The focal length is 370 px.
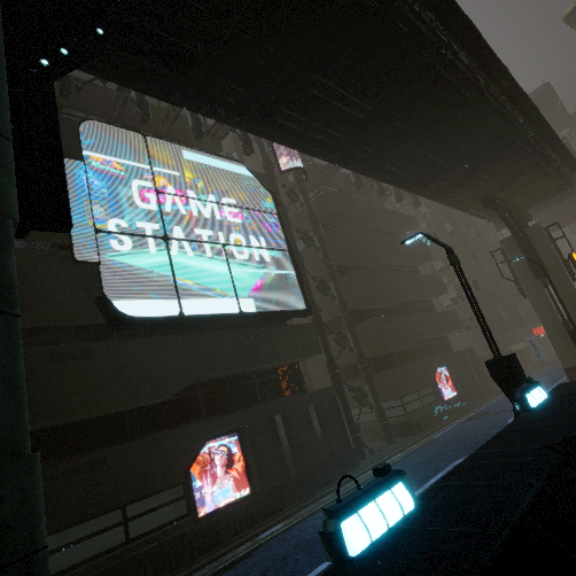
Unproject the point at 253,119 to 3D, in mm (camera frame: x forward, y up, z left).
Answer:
(10525, 4787, 1021)

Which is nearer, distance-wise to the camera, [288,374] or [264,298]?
[264,298]

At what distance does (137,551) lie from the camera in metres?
9.09

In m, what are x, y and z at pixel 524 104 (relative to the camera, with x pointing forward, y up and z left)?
(15.49, 7.31, -9.42)

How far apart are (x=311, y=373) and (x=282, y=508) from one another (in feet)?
39.6

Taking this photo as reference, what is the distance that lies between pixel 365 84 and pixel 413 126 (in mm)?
3375

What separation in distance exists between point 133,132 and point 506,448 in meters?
15.5

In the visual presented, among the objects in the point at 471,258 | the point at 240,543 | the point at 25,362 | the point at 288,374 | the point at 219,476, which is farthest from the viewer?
the point at 471,258

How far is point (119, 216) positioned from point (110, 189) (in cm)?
107

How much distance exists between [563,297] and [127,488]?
23.3 m

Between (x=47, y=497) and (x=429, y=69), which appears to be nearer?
(x=47, y=497)

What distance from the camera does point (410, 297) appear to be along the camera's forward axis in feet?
89.8

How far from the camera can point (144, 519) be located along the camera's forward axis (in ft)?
32.1

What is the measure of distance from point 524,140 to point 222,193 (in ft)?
43.6

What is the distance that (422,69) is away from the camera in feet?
35.4

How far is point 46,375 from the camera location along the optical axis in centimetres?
931

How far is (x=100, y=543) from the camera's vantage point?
8.92 m

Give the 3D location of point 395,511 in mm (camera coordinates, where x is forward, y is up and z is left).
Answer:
(3592, -2167, -1033)

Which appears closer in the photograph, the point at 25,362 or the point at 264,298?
the point at 25,362

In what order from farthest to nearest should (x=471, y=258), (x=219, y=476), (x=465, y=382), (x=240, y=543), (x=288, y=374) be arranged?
(x=471, y=258) → (x=465, y=382) → (x=288, y=374) → (x=219, y=476) → (x=240, y=543)

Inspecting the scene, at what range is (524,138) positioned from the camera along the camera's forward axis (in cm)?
1655

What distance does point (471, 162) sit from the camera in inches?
669

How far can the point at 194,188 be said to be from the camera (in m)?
15.4
